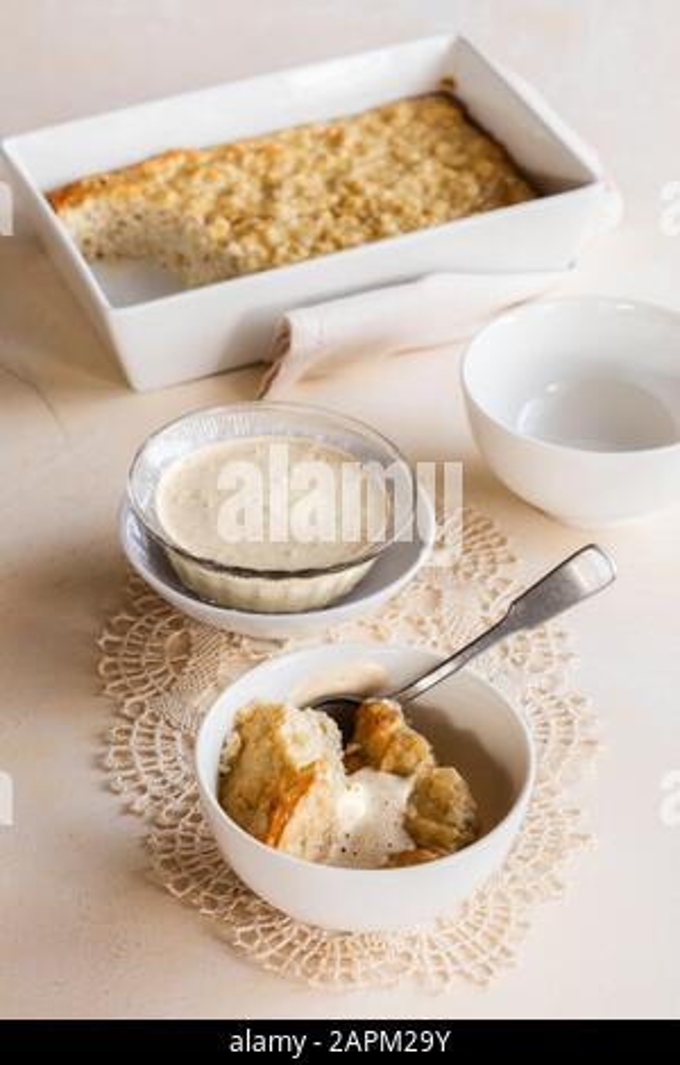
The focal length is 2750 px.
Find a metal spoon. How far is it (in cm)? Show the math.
Position in the image: (515, 619)
Edges: (336, 721), (613, 563)
Apparent size = sqrt((613 - 336)^2 + (721 - 563)^2) = 319 px
Physical size ≈ 13.1 cm
Depth = focal length * physical size / apparent size = 2750 * 13.1 / 319 = 112.9 cm
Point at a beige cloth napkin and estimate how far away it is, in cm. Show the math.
Position in the image: (393, 322)
Edges: (270, 359), (570, 270)
Apparent size = sqrt((570 - 270)^2 + (359 - 270)^2) = 313 px
Physical size ≈ 15.2 cm
Depth = focal length * physical size / apparent size = 2750 * 15.2 / 313 = 133.5 cm
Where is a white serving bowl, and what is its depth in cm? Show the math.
Position in the image: (454, 739)
Edges: (214, 830), (531, 757)
Apparent size = sqrt((531 - 214)^2 + (830 - 757)^2) = 325 px
Physical size ≈ 12.1 cm
Depth = focal length * physical size / apparent size = 2750 * 12.1 / 325 = 102.4 cm
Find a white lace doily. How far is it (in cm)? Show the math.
Position in the image: (427, 615)
Edges: (109, 746), (567, 796)
Apparent size = sqrt((567 - 109)^2 + (796 - 746)^2) = 461 px
Physical size ≈ 19.0 cm
Depth = focal length * physical size / apparent size = 2750 * 19.0 / 461 = 113.3 cm
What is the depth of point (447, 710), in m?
1.09
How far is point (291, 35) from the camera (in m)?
1.73
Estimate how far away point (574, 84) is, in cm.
166.4
